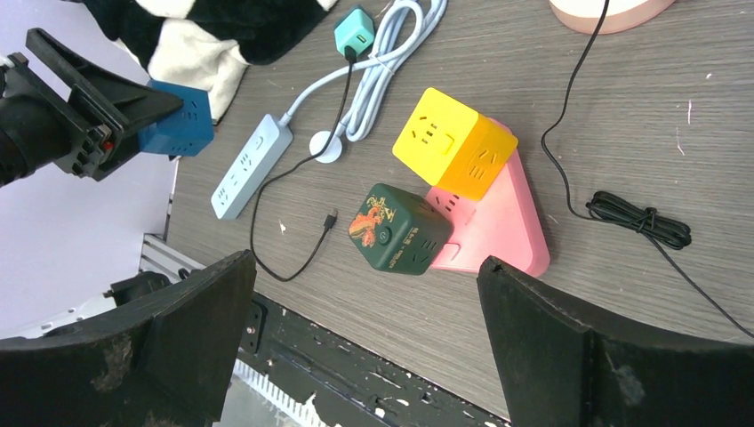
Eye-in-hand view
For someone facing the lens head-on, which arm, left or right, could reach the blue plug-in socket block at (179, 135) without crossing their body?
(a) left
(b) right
b
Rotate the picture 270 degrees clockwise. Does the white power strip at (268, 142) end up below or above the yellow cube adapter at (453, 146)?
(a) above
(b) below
b
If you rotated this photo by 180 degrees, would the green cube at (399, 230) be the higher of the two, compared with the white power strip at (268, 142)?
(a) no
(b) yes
b
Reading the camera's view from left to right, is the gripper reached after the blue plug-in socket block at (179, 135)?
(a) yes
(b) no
a
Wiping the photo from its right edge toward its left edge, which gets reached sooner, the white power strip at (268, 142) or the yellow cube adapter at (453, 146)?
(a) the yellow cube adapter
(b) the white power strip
a
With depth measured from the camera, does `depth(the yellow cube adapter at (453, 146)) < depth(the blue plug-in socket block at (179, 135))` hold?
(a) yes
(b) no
a
